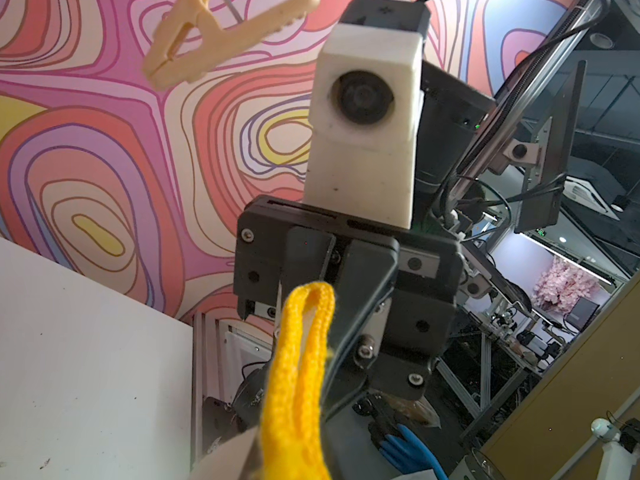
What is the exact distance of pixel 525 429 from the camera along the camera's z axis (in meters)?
2.365

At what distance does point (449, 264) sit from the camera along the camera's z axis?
186 mm

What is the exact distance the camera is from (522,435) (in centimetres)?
236.5

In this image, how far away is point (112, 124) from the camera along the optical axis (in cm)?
57.6

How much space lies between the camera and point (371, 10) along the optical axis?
0.150 metres

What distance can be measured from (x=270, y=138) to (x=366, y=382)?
0.519 meters

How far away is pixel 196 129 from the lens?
0.613 m

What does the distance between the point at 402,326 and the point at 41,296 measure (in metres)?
0.519

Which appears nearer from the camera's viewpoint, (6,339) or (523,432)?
(6,339)

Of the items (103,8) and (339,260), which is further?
(103,8)

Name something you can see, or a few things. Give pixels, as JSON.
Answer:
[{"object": "unused yellow clip", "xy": [212, 31]}]

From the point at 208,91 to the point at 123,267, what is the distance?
0.319 metres

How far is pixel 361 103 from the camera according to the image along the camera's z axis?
0.150 metres

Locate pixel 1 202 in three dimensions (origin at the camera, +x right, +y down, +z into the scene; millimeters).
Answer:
(-493, -54, 573)

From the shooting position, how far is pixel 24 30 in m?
0.502

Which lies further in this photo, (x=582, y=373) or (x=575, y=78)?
(x=582, y=373)

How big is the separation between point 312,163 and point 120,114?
515 millimetres

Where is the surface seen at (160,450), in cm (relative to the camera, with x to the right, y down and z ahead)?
(-18.3, 22.4, 44.6)
